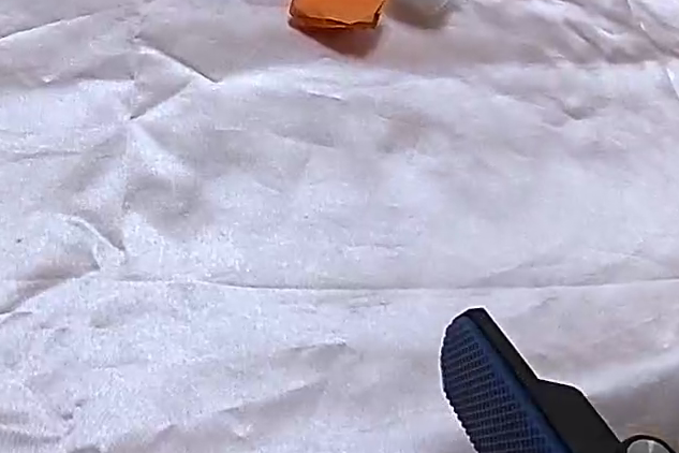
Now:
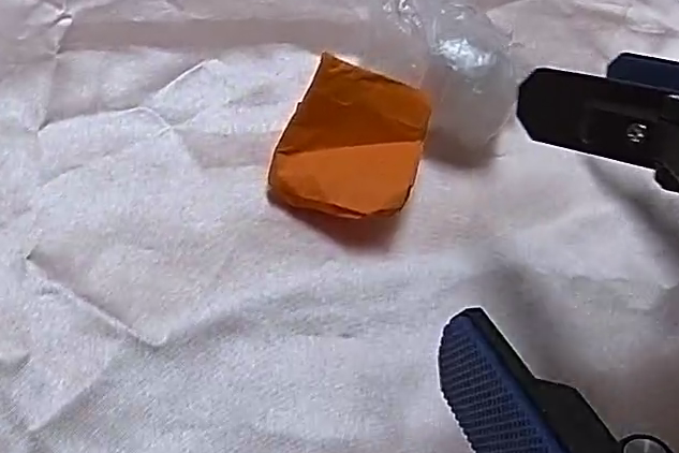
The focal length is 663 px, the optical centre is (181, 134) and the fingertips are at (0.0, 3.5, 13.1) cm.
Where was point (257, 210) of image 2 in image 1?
[280, 26]
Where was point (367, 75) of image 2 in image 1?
out of view
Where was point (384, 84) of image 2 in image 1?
out of view
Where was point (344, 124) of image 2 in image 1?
out of view
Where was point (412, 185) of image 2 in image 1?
[379, 18]
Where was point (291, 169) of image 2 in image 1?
[303, 2]
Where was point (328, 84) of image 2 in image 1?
out of view
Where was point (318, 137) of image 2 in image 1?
out of view
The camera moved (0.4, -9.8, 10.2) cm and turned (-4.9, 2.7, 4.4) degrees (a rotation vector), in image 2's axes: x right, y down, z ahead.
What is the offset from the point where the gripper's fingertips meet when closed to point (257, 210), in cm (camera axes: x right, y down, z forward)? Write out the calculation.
In image 1: (280, 26)
Lens distortion: small
With the camera's turn undone = (280, 26) rotated by (4.9, -2.7, -4.4) degrees = (239, -39)
Shift in y = -39 - 210 = -249 px
Pixels from centre = -39 - 134 = -173 px
Depth = (focal length * move down - pixels from centre * move ahead) / shift = (663 * (-9.8) - (-173) * 10.2) / (-249) = (-6497.4 - (-1764.6)) / (-249) = -4732.8 / (-249) = 19.0 cm
Right of the camera = (x - centre x) * depth / focal length = (257 - 181) * 19.0 / 663 = 2.2 cm
Down from the camera = (y - centre y) * depth / focal length = (210 - 134) * 19.0 / 663 = 2.2 cm
From the fingertips = (right, down, depth) - fingertips = (2.2, 2.2, 19.0) - (0.0, 3.5, 13.1) = (2.2, -1.3, 5.9) cm
Between the fingers? no
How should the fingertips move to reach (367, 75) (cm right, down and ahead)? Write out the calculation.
In image 1: out of view, so can't triangulate
Depth ~ 17.9 cm
Right of the camera ~ 5.2 cm
Down from the camera ~ -1.6 cm
From the fingertips = (right, down, depth) - fingertips = (5.2, -1.6, 17.9) - (0.0, 3.5, 13.1) = (5.2, -5.1, 4.8) cm
Between the fingers? no
